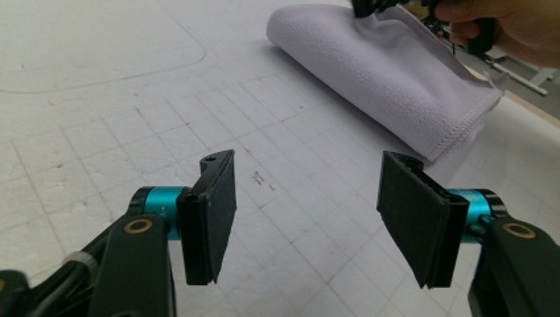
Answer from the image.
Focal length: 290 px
Which one is farther, camera-wise: the surface at (x=69, y=143) or the towel at (x=390, y=71)?
Options: the surface at (x=69, y=143) | the towel at (x=390, y=71)
Answer:
the towel at (x=390, y=71)
6 centimeters — is the surface at (x=420, y=246) closer than that to the camera?
Options: Yes | No
Answer:
No
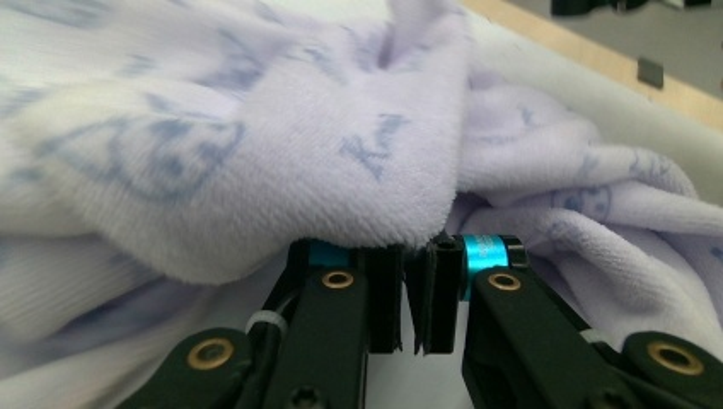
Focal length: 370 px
6 centimeters — is the towel at (x=254, y=171) closer than that to the camera?
Options: No | Yes
Answer:
No
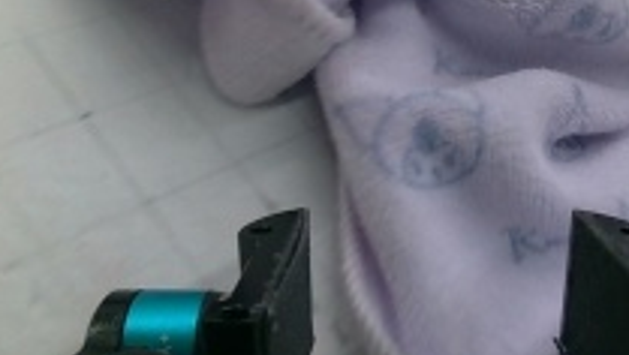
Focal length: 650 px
7.1 centimeters — is the surface at (x=206, y=22) closer than that to the camera?
Options: Yes | No
Answer:
No
